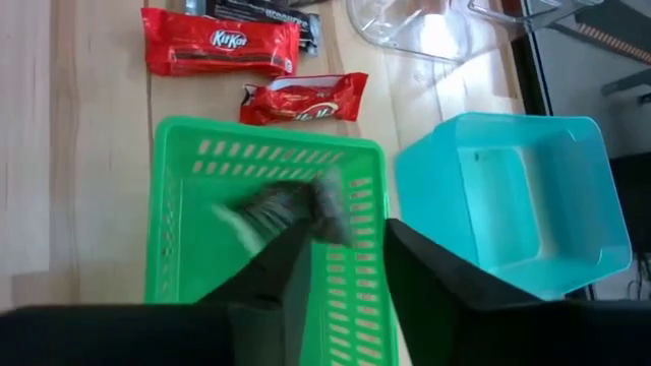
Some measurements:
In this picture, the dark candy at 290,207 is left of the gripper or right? Left for the dark candy at 290,207.
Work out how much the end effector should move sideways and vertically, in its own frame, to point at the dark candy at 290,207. The gripper should go 3.1 cm to the left and 2.8 cm down.
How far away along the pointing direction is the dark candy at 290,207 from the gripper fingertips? Something like 8.1 cm.
